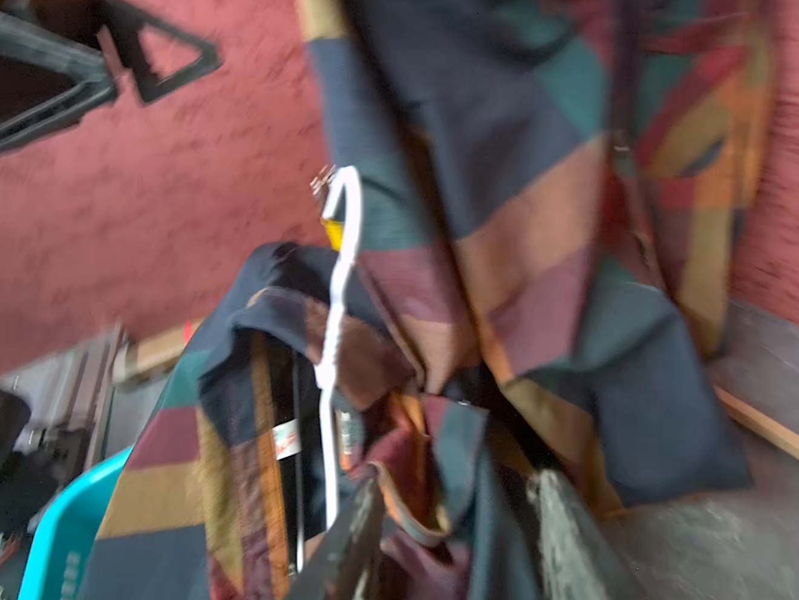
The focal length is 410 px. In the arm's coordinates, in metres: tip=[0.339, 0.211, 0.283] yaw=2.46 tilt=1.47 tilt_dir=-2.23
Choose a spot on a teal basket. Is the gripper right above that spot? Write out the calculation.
Teal basket: pixel (71, 521)
Going straight down, the gripper lands: below the picture
Gap right in the picture ≈ -0.322 m
Gap up in the picture ≈ 0.108 m
Picture right, in the arm's axes = (cos(yaw), sin(yaw)) = (cos(2.46), sin(2.46)) = (-0.777, 0.630)
Picture up, in the arm's axes = (-sin(yaw), cos(yaw)) = (-0.630, -0.777)
Move = gap right × picture right + gap up × picture up = -0.322 × (-0.777, 0.630) + 0.108 × (-0.630, -0.777) = (0.182, -0.287) m
Goal = tip + move = (0.339, 0.211) + (0.182, -0.287) = (0.521, -0.076) m
Length of the move = √(0.182² + (-0.287)²) = 0.340 m
Lined up (within 0.02 m)? 0.340 ≥ 0.02, so no
